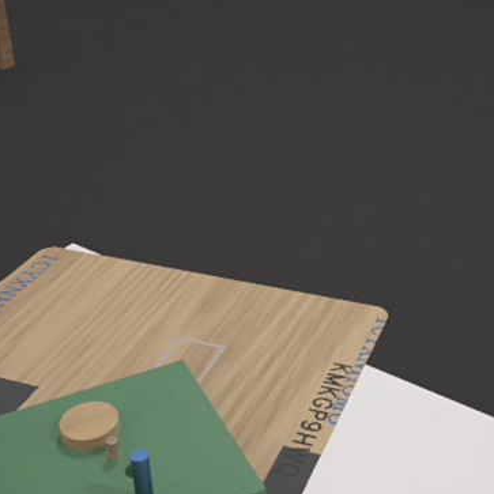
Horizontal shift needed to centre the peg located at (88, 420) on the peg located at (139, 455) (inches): 3.1
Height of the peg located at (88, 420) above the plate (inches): 0.4
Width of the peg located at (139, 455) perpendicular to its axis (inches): 0.4
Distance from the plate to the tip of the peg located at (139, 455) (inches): 1.5
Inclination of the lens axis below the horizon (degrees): 30
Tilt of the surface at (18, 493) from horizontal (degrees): 0
